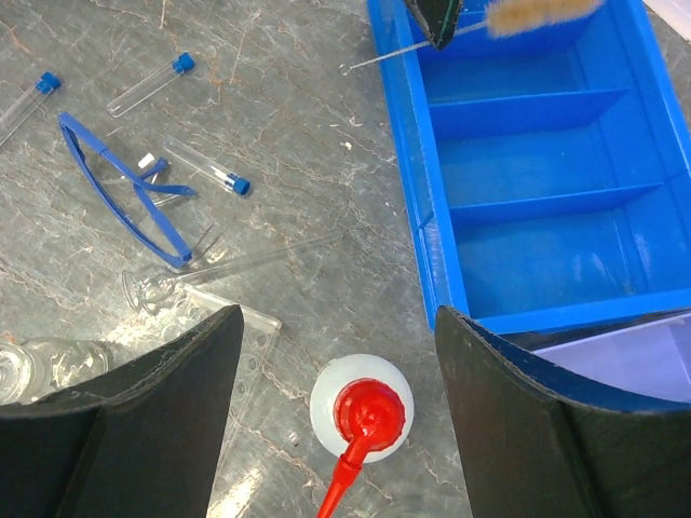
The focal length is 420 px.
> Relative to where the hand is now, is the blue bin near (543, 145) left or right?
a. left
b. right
b
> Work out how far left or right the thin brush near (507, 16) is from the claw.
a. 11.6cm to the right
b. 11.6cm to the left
a
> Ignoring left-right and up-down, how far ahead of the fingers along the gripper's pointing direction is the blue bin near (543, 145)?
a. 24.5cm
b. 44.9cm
a
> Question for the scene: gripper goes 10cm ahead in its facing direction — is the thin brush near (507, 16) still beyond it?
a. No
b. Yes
b
